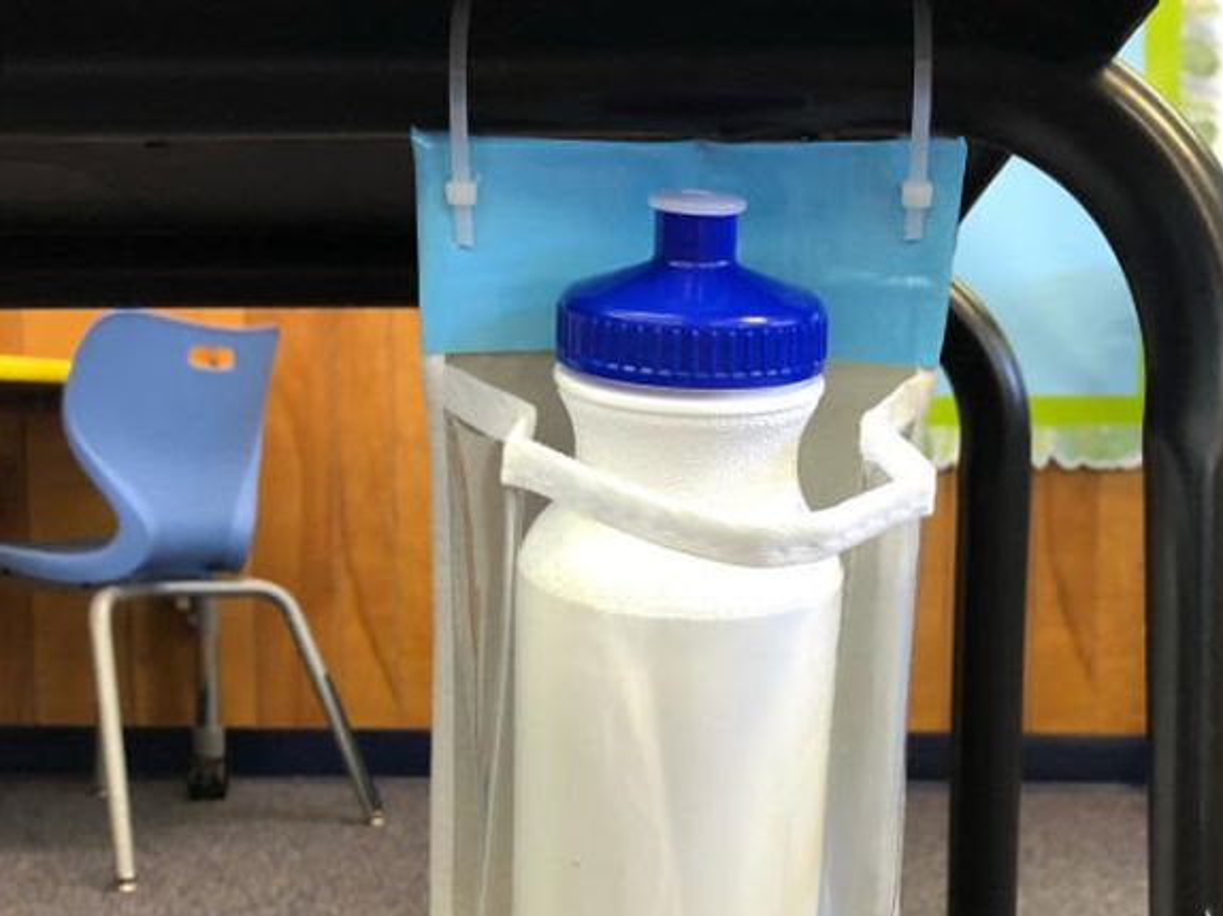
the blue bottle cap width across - 5.4cm
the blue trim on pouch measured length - 11.4cm
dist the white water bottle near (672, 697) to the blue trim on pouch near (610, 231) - 10.1cm
